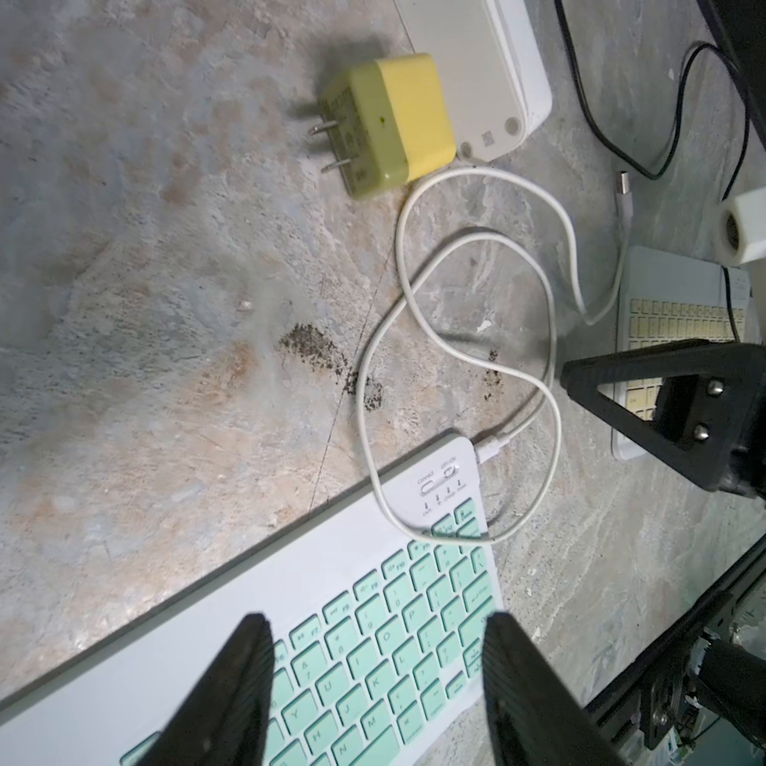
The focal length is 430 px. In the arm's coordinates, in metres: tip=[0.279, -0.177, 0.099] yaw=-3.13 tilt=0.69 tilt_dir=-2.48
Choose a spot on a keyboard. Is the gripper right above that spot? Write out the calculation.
Keyboard: pixel (376, 604)
Going straight down, the gripper lands at: (247, 510)
Offset right in the picture ≈ 0.061 m
Offset up in the picture ≈ -0.055 m
Picture right, in the arm's axes = (cos(yaw), sin(yaw)) = (cos(-3.13), sin(-3.13)) = (-1.000, -0.012)
Picture up, in the arm's axes = (-sin(yaw), cos(yaw)) = (0.012, -1.000)
Move = offset right * picture right + offset up * picture up = 0.061 * (-1.000, -0.012) + (-0.055) * (0.012, -1.000) = (-0.062, 0.054) m
Goal = tip + move = (0.279, -0.177) + (-0.062, 0.054) = (0.217, -0.123) m
Length of the move = sqrt((-0.062)^2 + 0.054^2) = 0.082 m
Lined up (within 0.02 m)? 0.082 >= 0.02, so no
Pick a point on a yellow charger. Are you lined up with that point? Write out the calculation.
Yellow charger: pixel (385, 123)
Going straight down, the gripper lands at: (247, 510)
Offset right in the picture ≈ 0.048 m
Offset up in the picture ≈ 0.141 m
Picture right, in the arm's axes = (cos(yaw), sin(yaw)) = (cos(-3.13), sin(-3.13)) = (-1.000, -0.012)
Picture up, in the arm's axes = (-sin(yaw), cos(yaw)) = (0.012, -1.000)
Move = offset right * picture right + offset up * picture up = 0.048 * (-1.000, -0.012) + 0.141 * (0.012, -1.000) = (-0.046, -0.142) m
Goal = tip + move = (0.279, -0.177) + (-0.046, -0.142) = (0.233, -0.319) m
Length of the move = sqrt((-0.046)^2 + (-0.142)^2) = 0.149 m
Lined up (within 0.02 m)? 0.149 >= 0.02, so no
